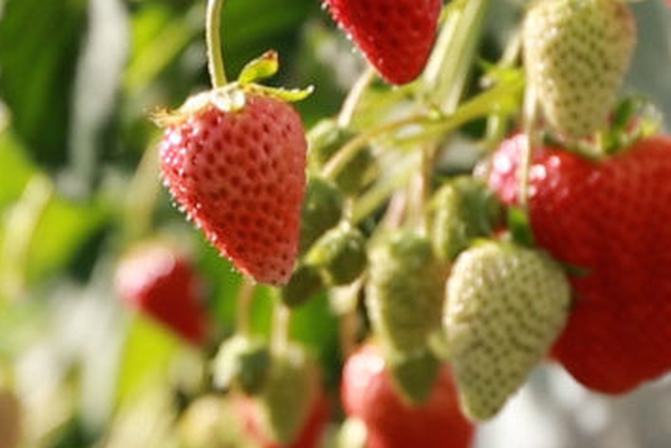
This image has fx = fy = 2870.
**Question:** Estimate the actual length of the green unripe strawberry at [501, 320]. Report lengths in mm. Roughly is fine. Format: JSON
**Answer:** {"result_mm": 31}

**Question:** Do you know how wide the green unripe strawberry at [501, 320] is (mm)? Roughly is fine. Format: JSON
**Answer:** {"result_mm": 20}

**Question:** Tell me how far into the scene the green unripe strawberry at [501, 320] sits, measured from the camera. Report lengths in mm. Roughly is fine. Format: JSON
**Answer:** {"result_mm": 494}

